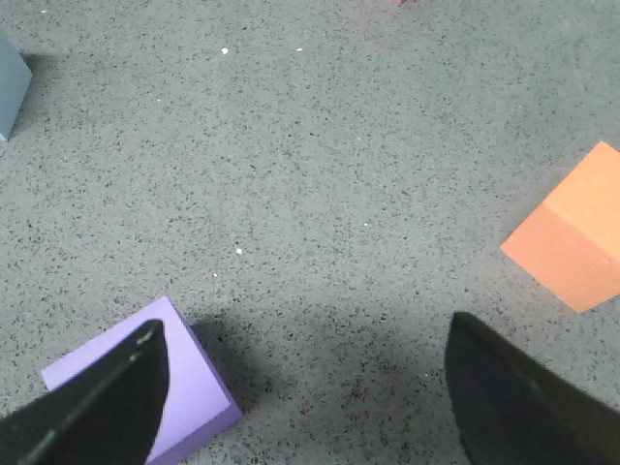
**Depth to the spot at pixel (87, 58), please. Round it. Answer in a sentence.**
The z-distance from the camera to the spot at pixel (87, 58) is 36 centimetres.

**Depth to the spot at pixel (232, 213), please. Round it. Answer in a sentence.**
The z-distance from the camera to the spot at pixel (232, 213) is 31 centimetres.

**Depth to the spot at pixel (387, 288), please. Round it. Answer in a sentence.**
The z-distance from the camera to the spot at pixel (387, 288) is 29 centimetres.

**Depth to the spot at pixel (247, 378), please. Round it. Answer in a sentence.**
The z-distance from the camera to the spot at pixel (247, 378) is 27 centimetres.

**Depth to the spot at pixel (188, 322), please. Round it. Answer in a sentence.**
The z-distance from the camera to the spot at pixel (188, 322) is 28 centimetres.

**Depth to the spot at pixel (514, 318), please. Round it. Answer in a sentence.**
The z-distance from the camera to the spot at pixel (514, 318) is 29 centimetres.

